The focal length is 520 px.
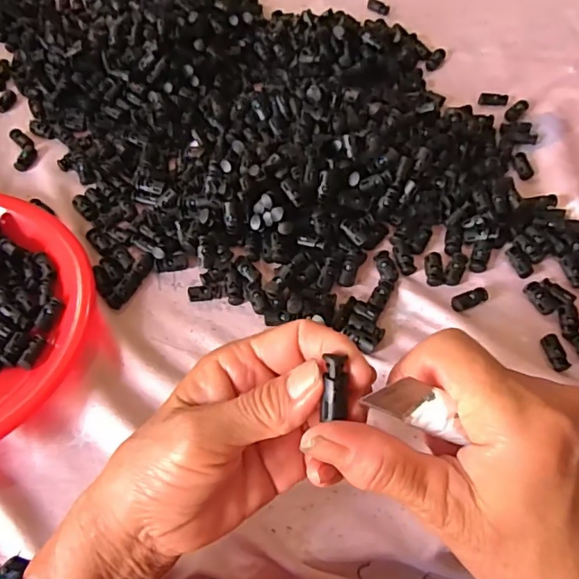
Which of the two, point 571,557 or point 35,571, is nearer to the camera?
point 571,557

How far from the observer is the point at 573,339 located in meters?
0.406

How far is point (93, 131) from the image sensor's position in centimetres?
51.1

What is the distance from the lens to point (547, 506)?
0.180m

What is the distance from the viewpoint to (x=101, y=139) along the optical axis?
501 millimetres

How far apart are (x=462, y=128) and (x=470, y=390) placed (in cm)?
36.9

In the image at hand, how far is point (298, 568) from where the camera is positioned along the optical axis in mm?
304

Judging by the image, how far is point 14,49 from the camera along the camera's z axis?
583 mm

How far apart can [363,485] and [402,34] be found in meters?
0.546

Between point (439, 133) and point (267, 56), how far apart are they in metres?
0.215

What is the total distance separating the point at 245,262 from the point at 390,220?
13.4cm

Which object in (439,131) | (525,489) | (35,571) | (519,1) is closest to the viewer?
(525,489)

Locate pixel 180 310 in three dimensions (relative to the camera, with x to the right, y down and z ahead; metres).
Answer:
(-0.090, 0.019, 0.411)

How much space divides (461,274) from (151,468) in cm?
31.6

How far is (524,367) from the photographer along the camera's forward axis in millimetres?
396

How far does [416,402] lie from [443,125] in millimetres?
374

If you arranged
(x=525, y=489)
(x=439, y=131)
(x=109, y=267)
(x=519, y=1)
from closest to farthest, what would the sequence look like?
(x=525, y=489) → (x=109, y=267) → (x=439, y=131) → (x=519, y=1)

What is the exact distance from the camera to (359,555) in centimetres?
31.2

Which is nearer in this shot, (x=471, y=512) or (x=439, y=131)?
(x=471, y=512)

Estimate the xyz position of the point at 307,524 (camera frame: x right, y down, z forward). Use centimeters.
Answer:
(1.0, 15.3, 32.4)

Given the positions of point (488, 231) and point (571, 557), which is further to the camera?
point (488, 231)

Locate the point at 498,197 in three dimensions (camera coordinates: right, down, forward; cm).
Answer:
(17.3, -7.4, 46.5)

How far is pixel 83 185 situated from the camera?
1.542 feet
